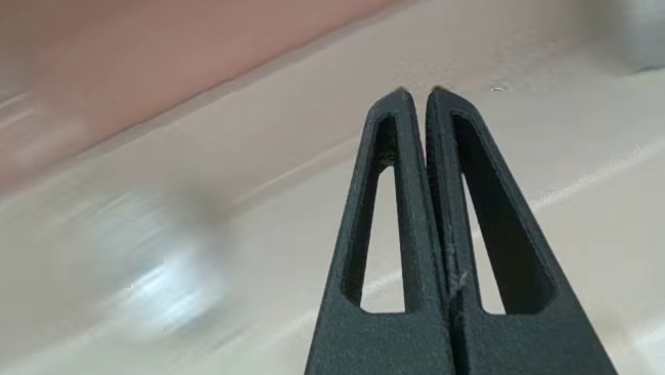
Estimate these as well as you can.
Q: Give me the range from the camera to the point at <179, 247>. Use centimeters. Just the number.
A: 43.5
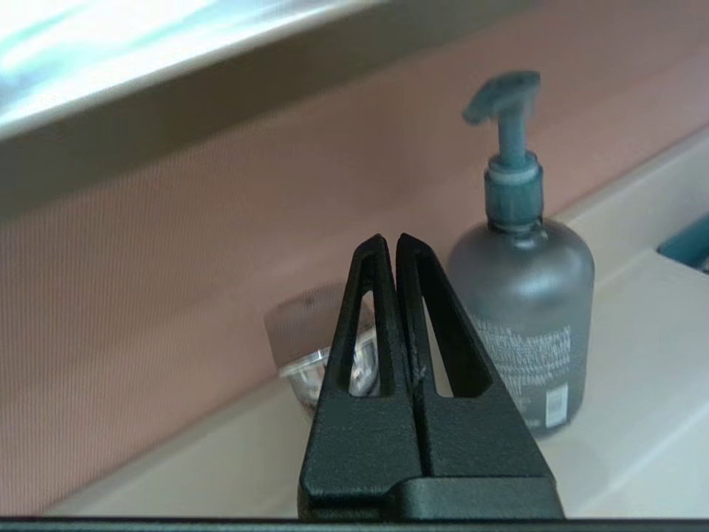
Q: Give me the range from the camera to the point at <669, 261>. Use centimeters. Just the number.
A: 39.0
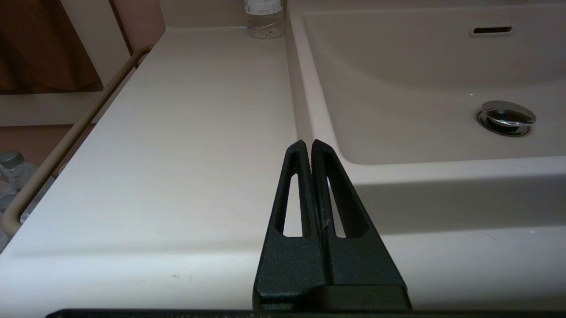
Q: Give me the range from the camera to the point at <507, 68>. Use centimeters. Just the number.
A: 44.0
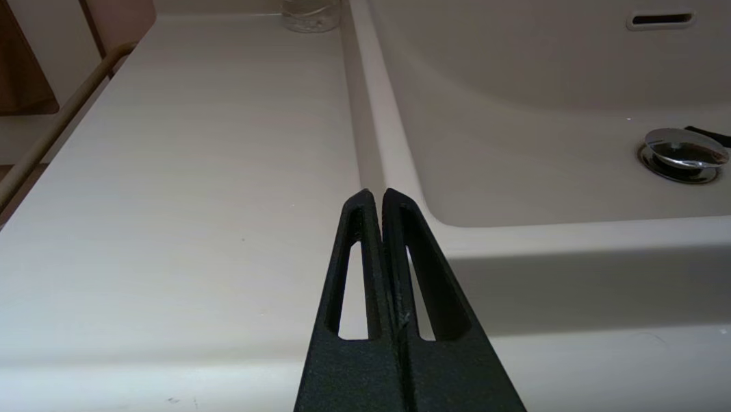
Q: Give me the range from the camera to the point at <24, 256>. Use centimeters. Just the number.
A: 23.4
